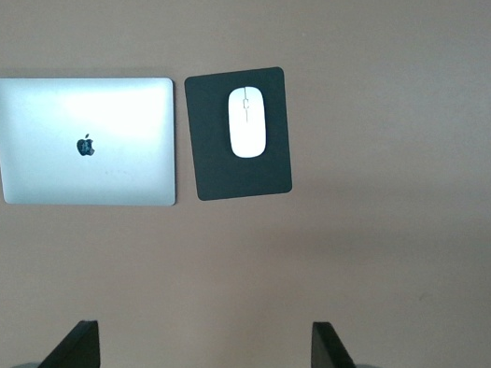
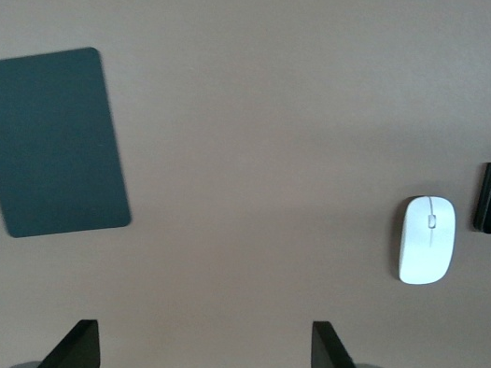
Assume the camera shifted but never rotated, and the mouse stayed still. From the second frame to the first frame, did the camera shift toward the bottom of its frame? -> yes
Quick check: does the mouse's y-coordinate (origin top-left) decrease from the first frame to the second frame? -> no
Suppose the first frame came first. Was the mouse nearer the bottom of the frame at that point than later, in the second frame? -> no
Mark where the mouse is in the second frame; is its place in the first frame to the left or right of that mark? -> left
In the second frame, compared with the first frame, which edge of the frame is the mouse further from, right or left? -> left
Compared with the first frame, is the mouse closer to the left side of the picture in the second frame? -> no
